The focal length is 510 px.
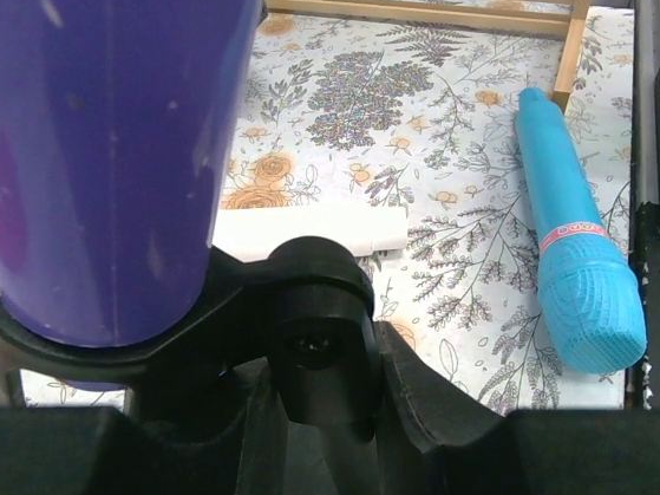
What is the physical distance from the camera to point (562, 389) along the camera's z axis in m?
0.239

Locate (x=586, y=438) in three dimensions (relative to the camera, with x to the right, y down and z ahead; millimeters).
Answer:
(17, 12, 32)

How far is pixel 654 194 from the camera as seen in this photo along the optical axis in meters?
0.318

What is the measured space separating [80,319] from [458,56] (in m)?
0.460

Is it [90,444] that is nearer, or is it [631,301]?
[90,444]

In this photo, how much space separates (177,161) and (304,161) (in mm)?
316

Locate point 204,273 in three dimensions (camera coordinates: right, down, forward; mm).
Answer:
(-22, 5, 89)

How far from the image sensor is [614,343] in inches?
8.52

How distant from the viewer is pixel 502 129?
15.12 inches

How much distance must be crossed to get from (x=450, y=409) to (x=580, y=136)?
0.351 m

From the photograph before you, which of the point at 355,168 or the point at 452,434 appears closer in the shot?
the point at 452,434

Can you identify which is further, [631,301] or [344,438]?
[631,301]

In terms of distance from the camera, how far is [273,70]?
0.478 metres

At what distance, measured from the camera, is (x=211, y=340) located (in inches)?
3.58

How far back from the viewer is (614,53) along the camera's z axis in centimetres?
44.7

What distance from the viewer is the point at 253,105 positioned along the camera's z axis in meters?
0.438

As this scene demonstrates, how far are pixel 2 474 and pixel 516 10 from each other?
0.564 metres

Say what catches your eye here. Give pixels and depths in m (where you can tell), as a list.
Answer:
- white microphone (312,228)
- light blue microphone (572,246): 0.249 m
